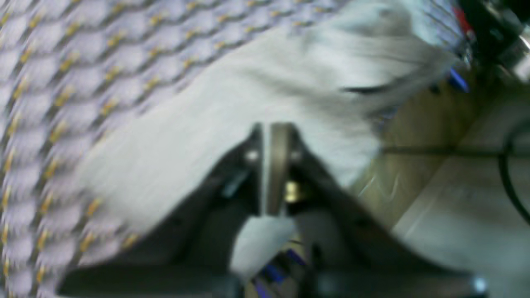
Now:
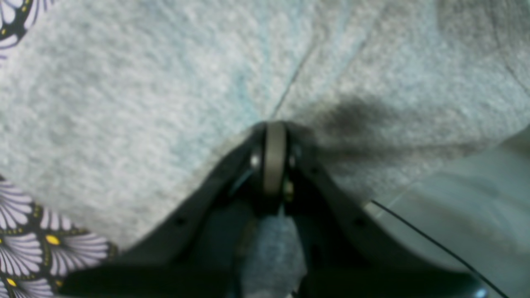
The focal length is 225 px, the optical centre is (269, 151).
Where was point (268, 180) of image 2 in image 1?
moved
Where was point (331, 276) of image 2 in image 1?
on the gripper
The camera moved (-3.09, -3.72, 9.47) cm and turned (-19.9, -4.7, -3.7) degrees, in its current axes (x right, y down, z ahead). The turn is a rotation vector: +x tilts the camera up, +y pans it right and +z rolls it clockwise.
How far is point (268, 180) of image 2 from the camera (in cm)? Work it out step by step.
Match in image 1: it moved, so can't triangulate
Estimated depth ≈ 9.7 cm
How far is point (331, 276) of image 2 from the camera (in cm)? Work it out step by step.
Match in image 1: it moves with the camera, so can't triangulate
Estimated depth ≈ 4.4 cm
